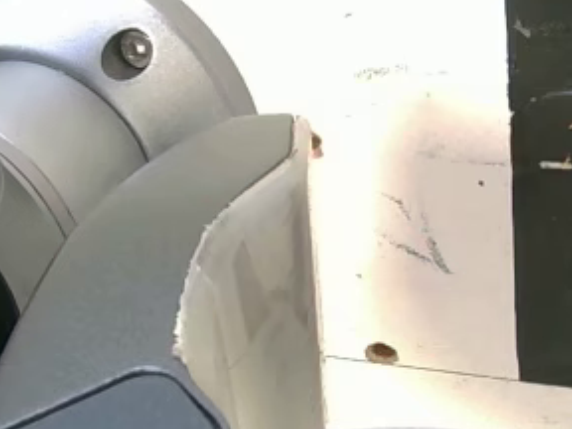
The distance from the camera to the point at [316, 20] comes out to 18.4 cm.
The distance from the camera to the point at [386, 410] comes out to 24.2 cm.
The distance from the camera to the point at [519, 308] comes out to 20.5 cm.
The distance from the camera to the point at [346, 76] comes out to 18.8 cm.
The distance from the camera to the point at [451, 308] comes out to 21.3 cm.
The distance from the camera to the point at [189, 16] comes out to 19.2 cm.
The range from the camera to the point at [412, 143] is 19.1 cm.
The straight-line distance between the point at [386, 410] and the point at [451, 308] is 4.8 cm.
